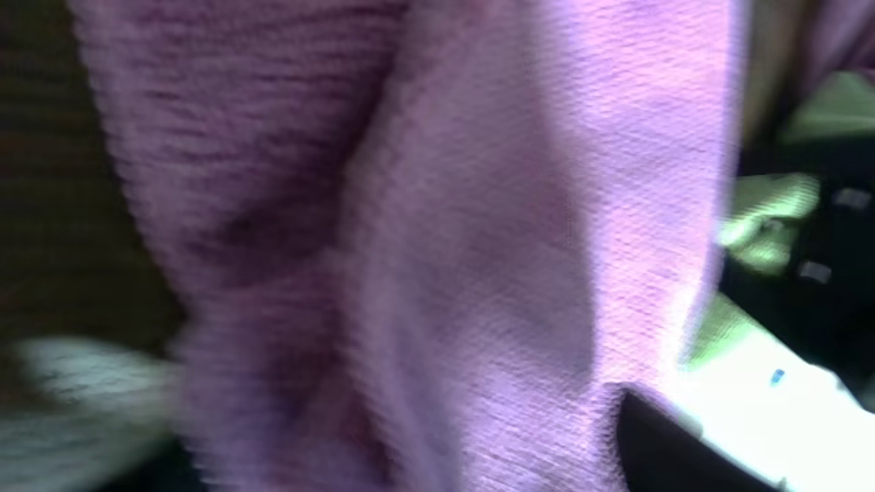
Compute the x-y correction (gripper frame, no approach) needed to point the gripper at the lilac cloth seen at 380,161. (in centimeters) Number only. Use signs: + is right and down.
(-1.2, -4.8)

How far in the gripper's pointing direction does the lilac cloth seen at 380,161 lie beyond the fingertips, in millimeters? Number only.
20

